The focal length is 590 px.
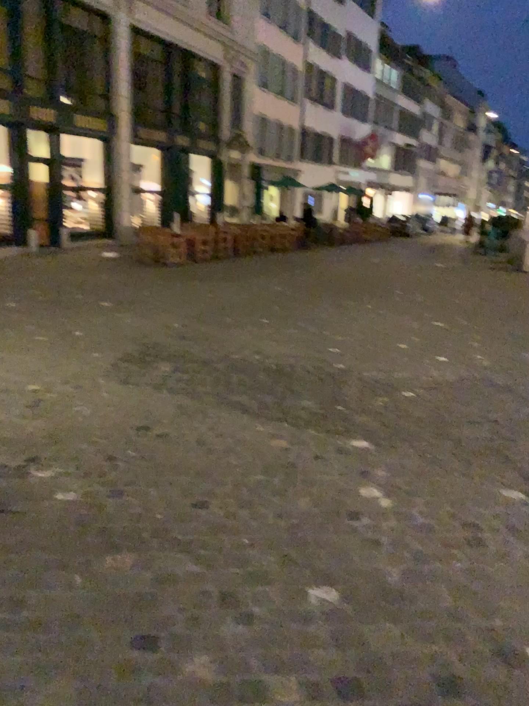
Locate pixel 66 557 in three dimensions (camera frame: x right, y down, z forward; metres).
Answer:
(-0.73, 0.78, 2.16)

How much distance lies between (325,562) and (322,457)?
91 centimetres

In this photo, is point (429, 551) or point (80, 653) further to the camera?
point (429, 551)

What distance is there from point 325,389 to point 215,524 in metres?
1.88

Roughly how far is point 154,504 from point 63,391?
1.76m

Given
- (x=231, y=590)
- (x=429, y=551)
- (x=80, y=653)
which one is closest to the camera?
(x=80, y=653)

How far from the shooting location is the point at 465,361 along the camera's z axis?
4762 millimetres

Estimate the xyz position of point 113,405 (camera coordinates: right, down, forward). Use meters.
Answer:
(-0.97, 0.39, 3.78)

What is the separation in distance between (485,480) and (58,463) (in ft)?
6.91

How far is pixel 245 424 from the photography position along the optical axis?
3.47 meters

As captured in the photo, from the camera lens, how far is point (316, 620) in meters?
1.87

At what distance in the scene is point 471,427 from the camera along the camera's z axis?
136 inches

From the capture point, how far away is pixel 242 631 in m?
1.81

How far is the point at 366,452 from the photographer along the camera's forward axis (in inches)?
123

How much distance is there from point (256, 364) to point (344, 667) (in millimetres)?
3114

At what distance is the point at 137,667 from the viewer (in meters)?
1.66

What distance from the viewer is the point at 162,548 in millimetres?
2232

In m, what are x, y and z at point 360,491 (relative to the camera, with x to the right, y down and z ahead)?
(0.45, 0.67, 2.70)

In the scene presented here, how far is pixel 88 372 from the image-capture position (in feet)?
14.6

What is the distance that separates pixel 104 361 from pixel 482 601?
139 inches

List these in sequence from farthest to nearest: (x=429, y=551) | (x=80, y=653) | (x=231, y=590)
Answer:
(x=429, y=551), (x=231, y=590), (x=80, y=653)
